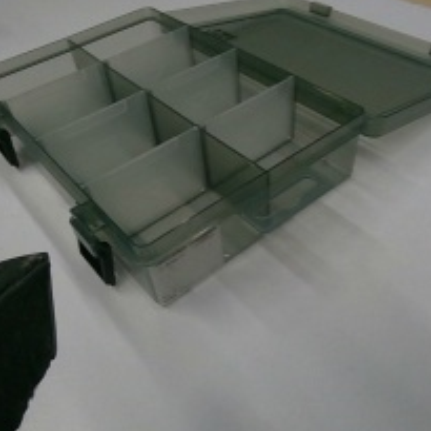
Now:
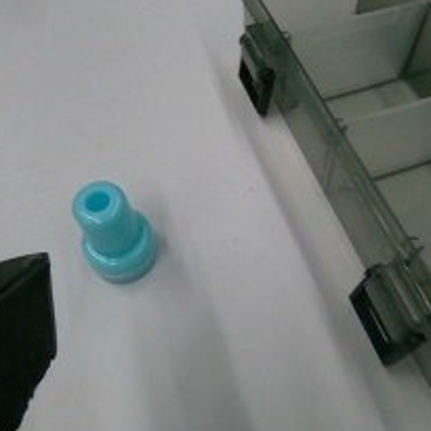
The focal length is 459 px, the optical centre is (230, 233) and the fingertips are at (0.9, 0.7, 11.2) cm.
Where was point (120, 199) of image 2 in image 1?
out of view
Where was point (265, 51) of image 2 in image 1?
out of view
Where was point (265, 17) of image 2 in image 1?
out of view
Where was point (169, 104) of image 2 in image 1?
out of view
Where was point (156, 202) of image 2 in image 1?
out of view
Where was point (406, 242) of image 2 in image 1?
[78, 189]
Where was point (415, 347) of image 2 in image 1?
[110, 255]
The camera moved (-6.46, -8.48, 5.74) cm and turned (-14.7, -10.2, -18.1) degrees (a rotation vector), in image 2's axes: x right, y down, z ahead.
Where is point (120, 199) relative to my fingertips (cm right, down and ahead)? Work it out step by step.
Match in image 1: out of view, so can't triangulate
Depth by eye ~ 14.8 cm
Right of the camera = (x - centre x) * depth / focal length = (120 - 230) * 14.8 / 459 = -3.5 cm
Down from the camera = (y - centre y) * depth / focal length = (199 - 233) * 14.8 / 459 = -1.1 cm
Offset = (right, down, depth) - fingertips = (-3.5, -1.1, 14.8) - (0.9, 0.7, 11.2) = (-4.4, -1.8, 3.6) cm
Between the fingers? no
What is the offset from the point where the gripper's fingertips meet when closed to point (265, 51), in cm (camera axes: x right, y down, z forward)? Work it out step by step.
Match in image 1: out of view, so can't triangulate
Depth by eye ~ 18.4 cm
Right of the camera = (x - centre x) * depth / focal length = (265 - 230) * 18.4 / 459 = 1.4 cm
Down from the camera = (y - centre y) * depth / focal length = (51 - 233) * 18.4 / 459 = -7.3 cm
Offset = (right, down, depth) - fingertips = (1.4, -7.3, 18.4) - (0.9, 0.7, 11.2) = (0.5, -8.0, 7.2) cm
Between the fingers? no
